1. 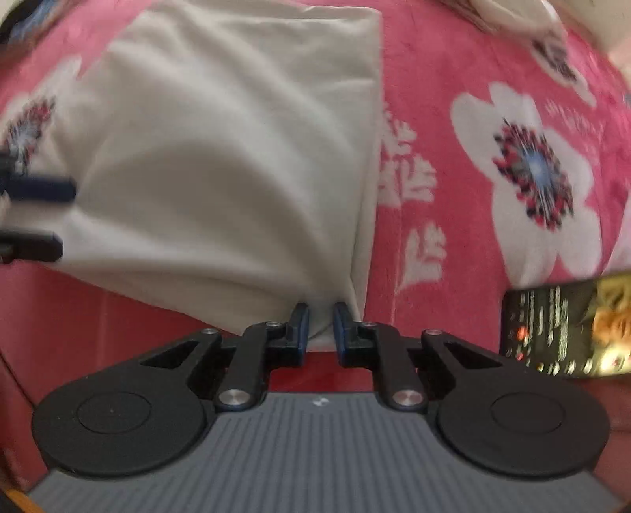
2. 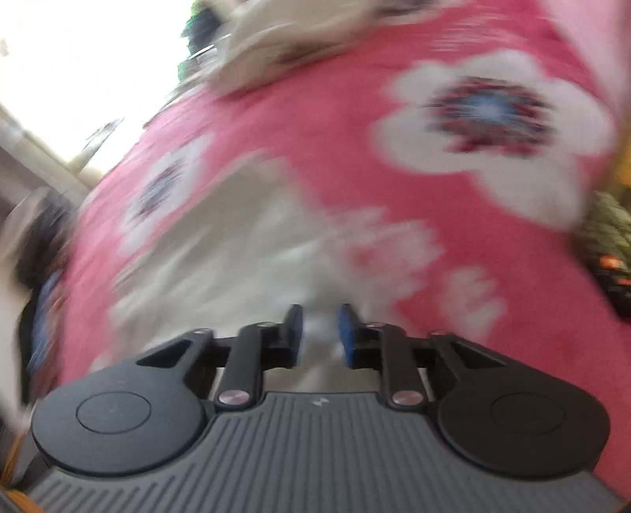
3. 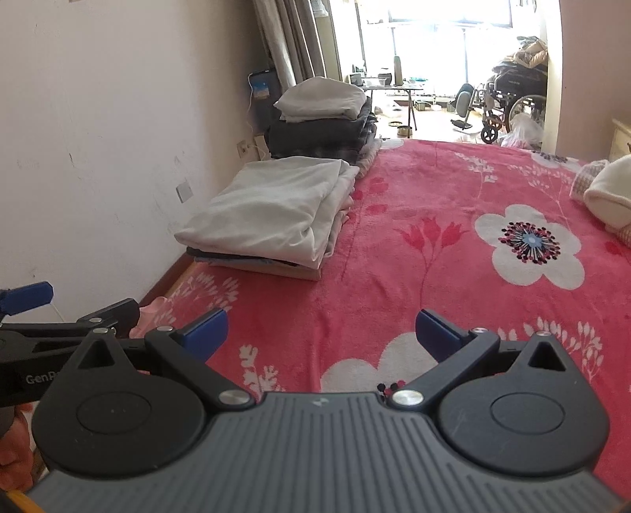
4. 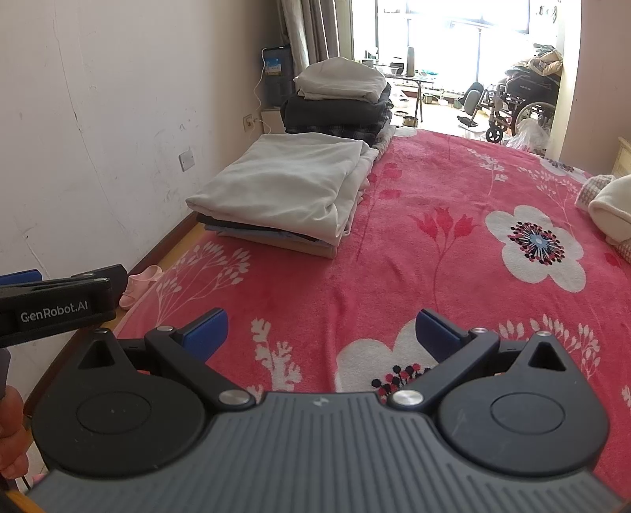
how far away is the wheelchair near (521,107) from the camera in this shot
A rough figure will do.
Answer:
About 165 cm
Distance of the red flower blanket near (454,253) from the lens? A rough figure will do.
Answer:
About 47 cm
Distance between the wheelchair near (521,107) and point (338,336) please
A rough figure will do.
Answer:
About 225 cm
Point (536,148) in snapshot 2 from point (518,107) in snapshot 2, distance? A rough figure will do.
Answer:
About 6 cm
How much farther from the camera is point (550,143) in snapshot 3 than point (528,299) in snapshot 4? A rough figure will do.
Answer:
97 cm
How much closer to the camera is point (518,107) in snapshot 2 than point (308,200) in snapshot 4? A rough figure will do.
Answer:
22 cm
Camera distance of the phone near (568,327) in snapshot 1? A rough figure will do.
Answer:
About 14 cm
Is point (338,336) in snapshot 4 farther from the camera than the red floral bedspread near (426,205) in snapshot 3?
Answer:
No
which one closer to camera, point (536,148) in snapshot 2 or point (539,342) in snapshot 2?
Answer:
Point (539,342) in snapshot 2
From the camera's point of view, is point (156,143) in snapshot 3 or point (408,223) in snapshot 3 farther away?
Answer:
Point (156,143) in snapshot 3
